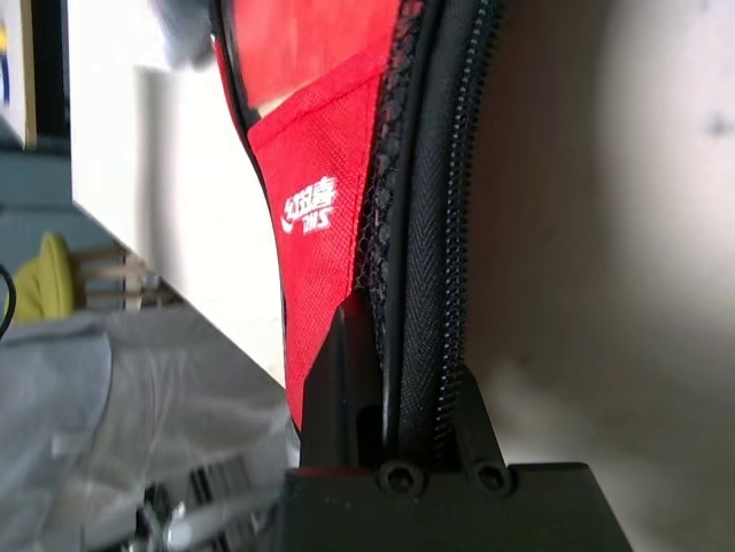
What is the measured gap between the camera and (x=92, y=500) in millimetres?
562

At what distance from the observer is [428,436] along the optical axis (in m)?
0.09

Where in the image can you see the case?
(327,196)

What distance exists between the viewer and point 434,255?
0.09 metres
